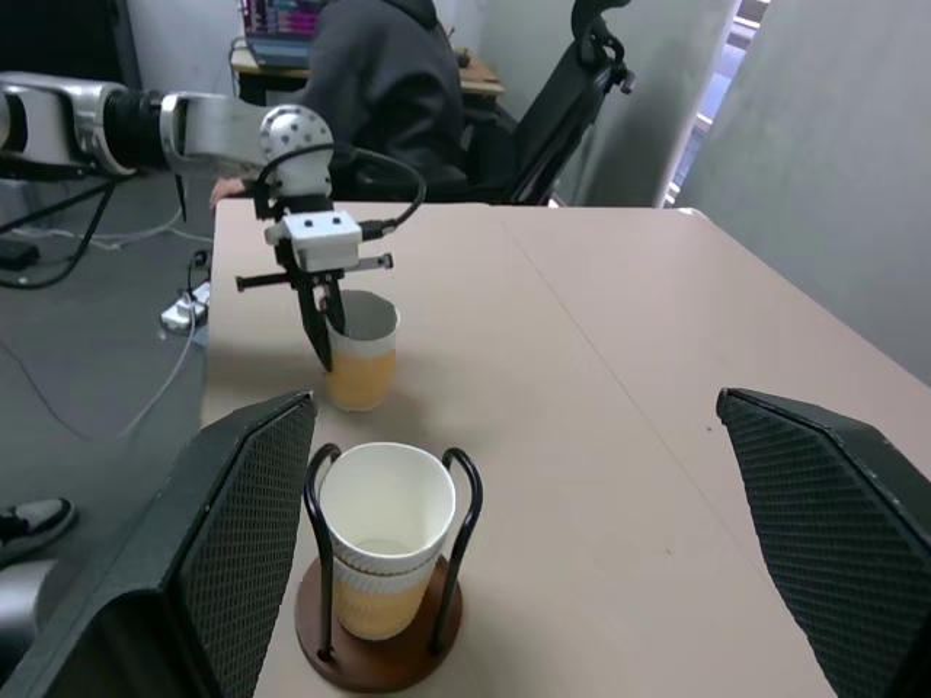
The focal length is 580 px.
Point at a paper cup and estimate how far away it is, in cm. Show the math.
Position in the image: (360, 378)
Edge pixels: (360, 411), (363, 291)
Span in pixels = √((363 - 360)² + (411 - 291)²) = 120 px
True span ≈ 10.0 cm
Distance = focal length · true span / span in pixels = 580 · 10.0 / 120 = 48.3 cm
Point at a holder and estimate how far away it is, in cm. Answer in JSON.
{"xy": [357, 665], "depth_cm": 32.4}
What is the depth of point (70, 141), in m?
0.416
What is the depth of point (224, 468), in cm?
7.2
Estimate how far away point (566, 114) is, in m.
1.146
